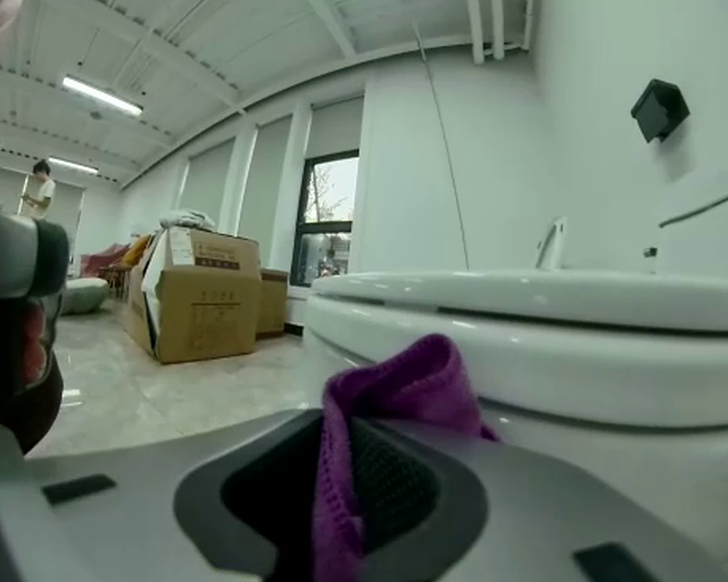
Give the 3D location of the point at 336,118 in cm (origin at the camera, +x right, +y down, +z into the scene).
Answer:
(-26.0, -187.5, 226.9)

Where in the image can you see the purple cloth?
(336, 498)

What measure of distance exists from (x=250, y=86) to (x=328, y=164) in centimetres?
160.2

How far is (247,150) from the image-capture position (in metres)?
2.616

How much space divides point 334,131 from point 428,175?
1.269 m

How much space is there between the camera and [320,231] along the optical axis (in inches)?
92.48

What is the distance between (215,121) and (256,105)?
2.319 feet

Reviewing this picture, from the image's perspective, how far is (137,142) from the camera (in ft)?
9.185

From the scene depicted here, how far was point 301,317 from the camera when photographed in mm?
2003

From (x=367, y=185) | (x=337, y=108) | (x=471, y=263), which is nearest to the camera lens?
(x=471, y=263)

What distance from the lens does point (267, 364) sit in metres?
1.158

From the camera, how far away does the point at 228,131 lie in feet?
8.853

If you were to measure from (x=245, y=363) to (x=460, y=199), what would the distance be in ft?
5.663

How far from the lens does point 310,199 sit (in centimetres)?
242.3

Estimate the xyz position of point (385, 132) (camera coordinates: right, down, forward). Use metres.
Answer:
(0.211, -1.356, 1.860)

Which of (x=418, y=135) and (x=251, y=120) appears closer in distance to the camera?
(x=418, y=135)

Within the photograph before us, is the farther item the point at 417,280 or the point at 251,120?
the point at 251,120

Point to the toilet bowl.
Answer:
[582,349]

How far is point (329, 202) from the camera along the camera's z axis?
234.0cm
